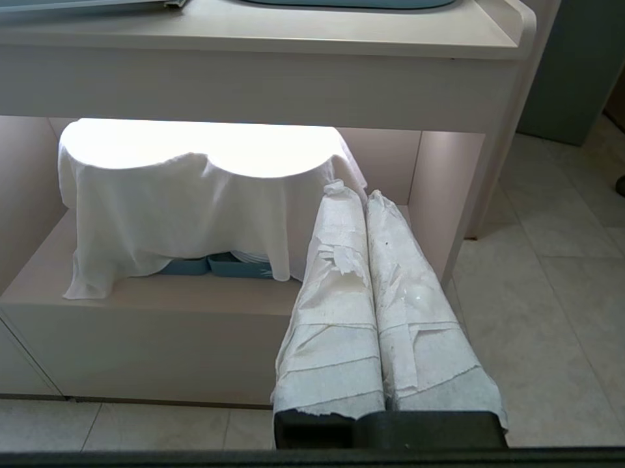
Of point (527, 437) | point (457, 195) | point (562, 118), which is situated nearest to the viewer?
point (457, 195)

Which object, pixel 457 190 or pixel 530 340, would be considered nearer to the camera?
pixel 457 190

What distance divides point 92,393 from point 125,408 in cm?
9.0

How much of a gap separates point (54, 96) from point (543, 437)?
1.24 meters

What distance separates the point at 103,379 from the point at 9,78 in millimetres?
750

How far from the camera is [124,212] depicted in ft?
2.56

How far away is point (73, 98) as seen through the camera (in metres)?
0.53

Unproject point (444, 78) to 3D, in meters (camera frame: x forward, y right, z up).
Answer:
(0.489, 0.156, 0.183)

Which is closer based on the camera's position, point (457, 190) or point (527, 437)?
point (457, 190)

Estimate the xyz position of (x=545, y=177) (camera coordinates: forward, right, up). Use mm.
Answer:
(1794, 1014, 246)

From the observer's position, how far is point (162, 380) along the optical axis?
101.1 cm

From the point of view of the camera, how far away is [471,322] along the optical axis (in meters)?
1.27

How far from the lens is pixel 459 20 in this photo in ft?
1.72

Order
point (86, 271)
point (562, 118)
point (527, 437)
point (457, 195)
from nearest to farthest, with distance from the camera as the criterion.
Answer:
point (457, 195) → point (86, 271) → point (527, 437) → point (562, 118)

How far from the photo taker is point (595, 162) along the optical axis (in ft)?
6.16

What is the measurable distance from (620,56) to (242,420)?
206.2 centimetres

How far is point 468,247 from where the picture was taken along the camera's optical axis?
1493 mm

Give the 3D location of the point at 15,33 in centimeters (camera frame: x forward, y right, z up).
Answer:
(47.7, -32.9, 22.3)

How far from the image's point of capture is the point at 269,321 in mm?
835

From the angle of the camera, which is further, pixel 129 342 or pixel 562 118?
pixel 562 118

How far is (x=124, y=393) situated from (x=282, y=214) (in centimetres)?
68.4

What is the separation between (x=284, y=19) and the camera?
52.0 cm

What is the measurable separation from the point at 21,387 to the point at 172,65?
3.230 ft
